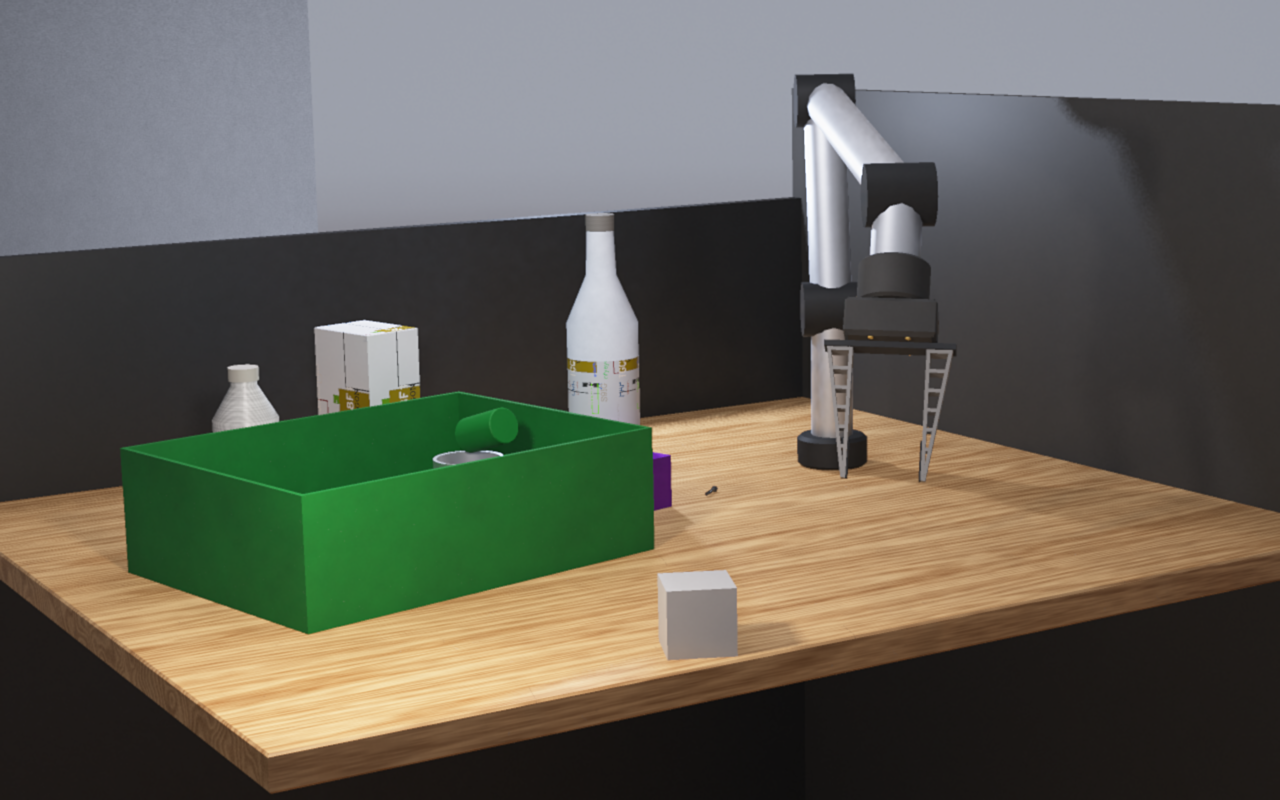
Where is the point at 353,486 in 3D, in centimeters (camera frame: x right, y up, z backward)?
(-24.4, -7.4, -185.4)

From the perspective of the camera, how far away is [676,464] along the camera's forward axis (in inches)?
98.17

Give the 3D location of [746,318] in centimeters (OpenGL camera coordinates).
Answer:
(13.9, 10.6, -284.1)

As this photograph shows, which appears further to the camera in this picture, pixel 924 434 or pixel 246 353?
pixel 246 353

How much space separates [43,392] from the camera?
2.377 m

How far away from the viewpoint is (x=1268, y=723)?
7.367 ft

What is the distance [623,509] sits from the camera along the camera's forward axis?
6.794 ft

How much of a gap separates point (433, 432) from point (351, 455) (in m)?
0.105

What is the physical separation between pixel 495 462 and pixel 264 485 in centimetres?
21.4

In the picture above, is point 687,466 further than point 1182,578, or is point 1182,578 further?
point 687,466

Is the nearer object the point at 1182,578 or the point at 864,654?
the point at 864,654

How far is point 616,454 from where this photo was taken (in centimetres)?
205.6

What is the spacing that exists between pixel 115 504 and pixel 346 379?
0.952 feet

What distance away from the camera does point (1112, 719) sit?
2.449 m

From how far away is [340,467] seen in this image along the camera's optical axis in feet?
7.231

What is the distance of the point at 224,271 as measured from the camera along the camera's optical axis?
2464mm

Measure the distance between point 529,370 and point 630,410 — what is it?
1.299ft
